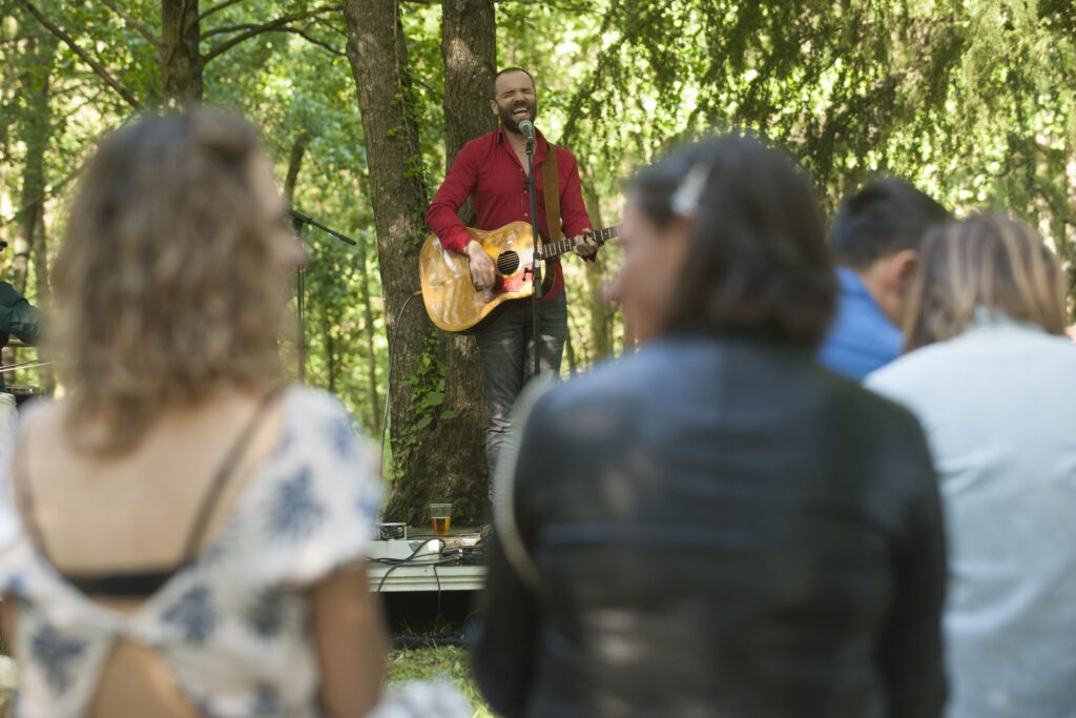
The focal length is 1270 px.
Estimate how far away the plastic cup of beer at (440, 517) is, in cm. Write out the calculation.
Opposite edges: (441, 502), (441, 536)
Actual size ≈ 17.5 cm
Size in pixels = 536 − 502 = 34 px
Distance = focal length × actual size ÷ size in pixels = 1270 × 17.5 ÷ 34 = 653.7 cm
